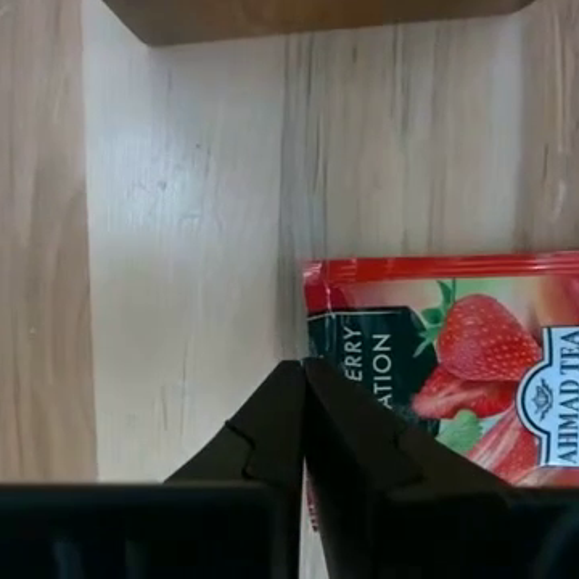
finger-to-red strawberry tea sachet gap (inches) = 1.6
